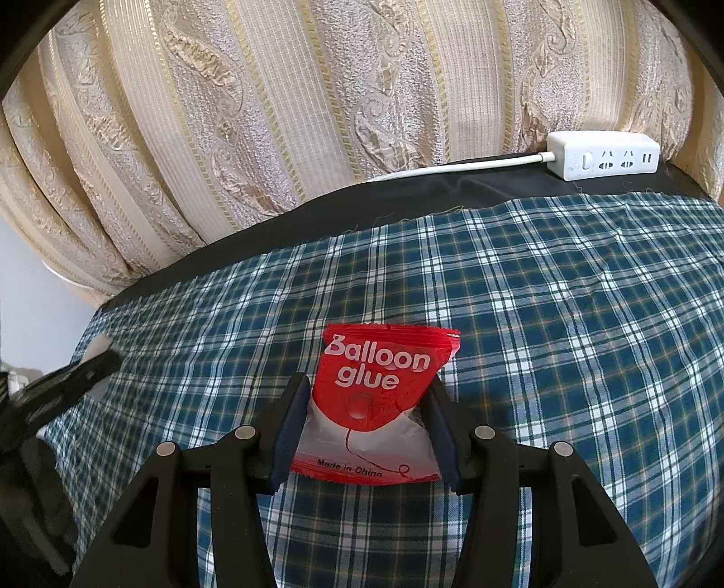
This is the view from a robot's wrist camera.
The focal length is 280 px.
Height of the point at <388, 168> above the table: 0.8 inches
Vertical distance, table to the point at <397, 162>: 1.0 inches
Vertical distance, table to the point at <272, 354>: 0.0 inches
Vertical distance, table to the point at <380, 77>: 4.5 inches
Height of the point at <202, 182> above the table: 3.4 inches
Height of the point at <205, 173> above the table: 3.7 inches
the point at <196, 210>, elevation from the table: 2.3 inches
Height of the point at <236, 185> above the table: 2.4 inches
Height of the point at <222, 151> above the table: 4.2 inches
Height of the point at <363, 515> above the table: 0.0 inches
